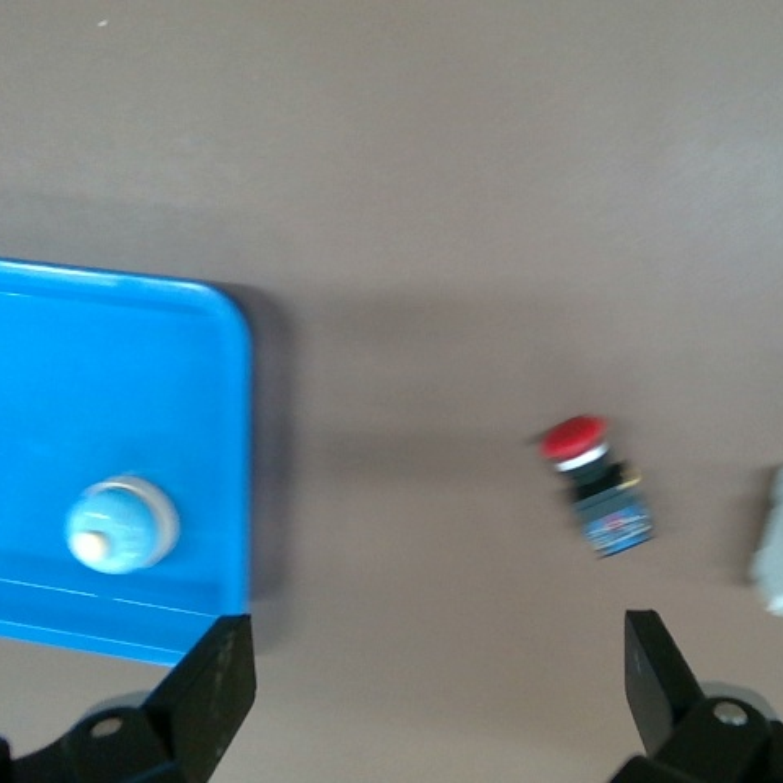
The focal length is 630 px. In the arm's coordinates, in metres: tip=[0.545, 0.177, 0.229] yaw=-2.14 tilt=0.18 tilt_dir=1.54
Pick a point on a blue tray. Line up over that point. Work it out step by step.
Blue tray: pixel (93, 376)
Where the gripper would land: (515, 415)
Gap right in the image ~ -0.279 m
Gap up in the image ~ 0.021 m
Image right, in the arm's axes = (cos(yaw), sin(yaw)) = (cos(-2.14), sin(-2.14)) = (-0.539, -0.842)
Image up, in the arm's axes = (-sin(yaw), cos(yaw)) = (0.842, -0.539)
Move = gap right * image right + gap up * image up = -0.279 * (-0.539, -0.842) + 0.021 * (0.842, -0.539) = (0.168, 0.224) m
Goal = tip + move = (0.545, 0.177) + (0.168, 0.224) = (0.713, 0.401) m
Distance to move = sqrt(0.168**2 + 0.224**2) = 0.280 m
Already lined up (within 0.02 m)? 0.280 >= 0.02, so no
